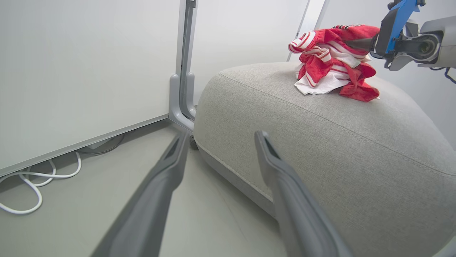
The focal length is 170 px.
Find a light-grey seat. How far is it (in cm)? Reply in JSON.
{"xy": [368, 152], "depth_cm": 26.7}
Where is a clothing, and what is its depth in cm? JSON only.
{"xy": [328, 55], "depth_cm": 33.6}
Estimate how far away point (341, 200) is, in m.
0.292
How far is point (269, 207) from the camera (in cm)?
41.3
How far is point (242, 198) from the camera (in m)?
0.525
